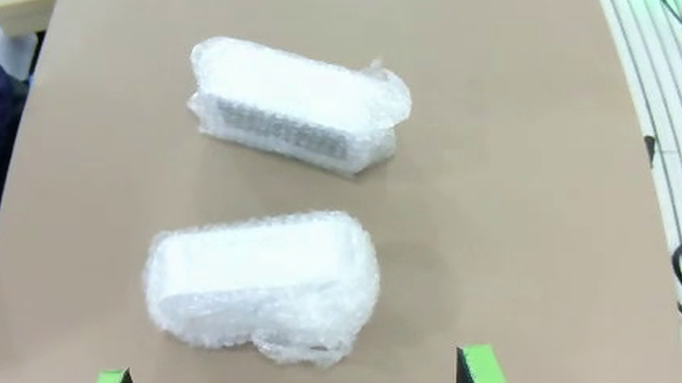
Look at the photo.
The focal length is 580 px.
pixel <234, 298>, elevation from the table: 8.3 cm
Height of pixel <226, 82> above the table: 7.7 cm
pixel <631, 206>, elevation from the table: 0.0 cm
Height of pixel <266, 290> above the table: 8.3 cm
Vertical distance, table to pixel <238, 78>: 7.7 cm
